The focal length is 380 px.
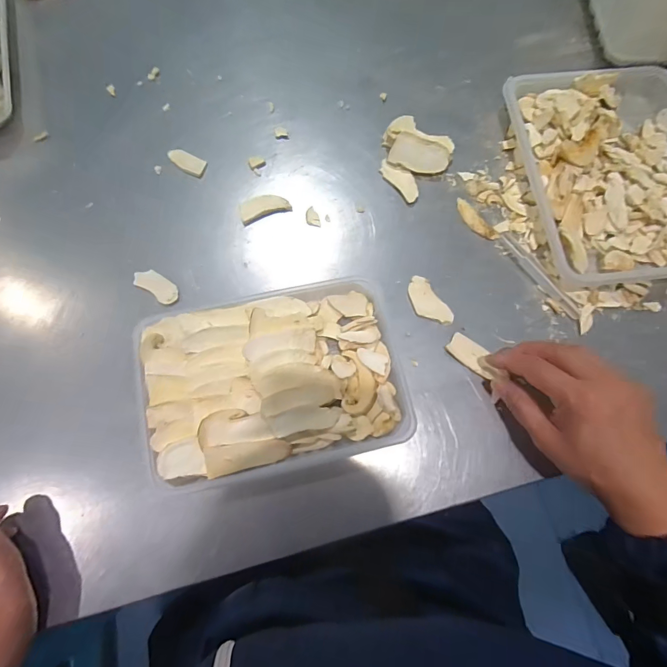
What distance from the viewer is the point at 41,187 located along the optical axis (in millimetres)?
412

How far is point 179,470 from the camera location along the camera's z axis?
0.32 metres

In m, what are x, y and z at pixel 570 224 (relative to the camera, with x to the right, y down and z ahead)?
(0.248, -0.114, 0.397)

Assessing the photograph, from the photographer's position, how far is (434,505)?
337 millimetres

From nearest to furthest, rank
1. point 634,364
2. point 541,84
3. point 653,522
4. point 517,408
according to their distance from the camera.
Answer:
point 653,522 → point 517,408 → point 634,364 → point 541,84

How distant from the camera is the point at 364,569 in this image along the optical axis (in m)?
0.34

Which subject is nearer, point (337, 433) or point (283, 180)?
point (337, 433)

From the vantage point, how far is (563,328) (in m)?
0.38

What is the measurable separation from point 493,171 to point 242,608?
18.98 inches

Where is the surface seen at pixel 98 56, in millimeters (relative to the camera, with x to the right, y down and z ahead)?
(-282, -333, 455)

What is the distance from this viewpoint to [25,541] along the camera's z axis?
325 millimetres

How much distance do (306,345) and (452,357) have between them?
0.473 feet

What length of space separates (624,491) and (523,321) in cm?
17.1

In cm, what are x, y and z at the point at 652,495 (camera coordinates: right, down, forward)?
(21.7, 11.0, 25.8)

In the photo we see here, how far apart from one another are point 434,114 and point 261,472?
436 mm

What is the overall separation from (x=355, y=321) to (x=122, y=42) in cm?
45.2

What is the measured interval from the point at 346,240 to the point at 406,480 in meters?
0.25

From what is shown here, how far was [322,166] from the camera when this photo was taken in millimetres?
427

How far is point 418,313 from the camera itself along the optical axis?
381 mm

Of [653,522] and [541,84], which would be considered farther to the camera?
[541,84]

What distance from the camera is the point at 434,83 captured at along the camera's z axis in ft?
1.51

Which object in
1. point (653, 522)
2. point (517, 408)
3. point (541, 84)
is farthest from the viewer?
point (541, 84)

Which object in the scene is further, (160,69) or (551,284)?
(160,69)
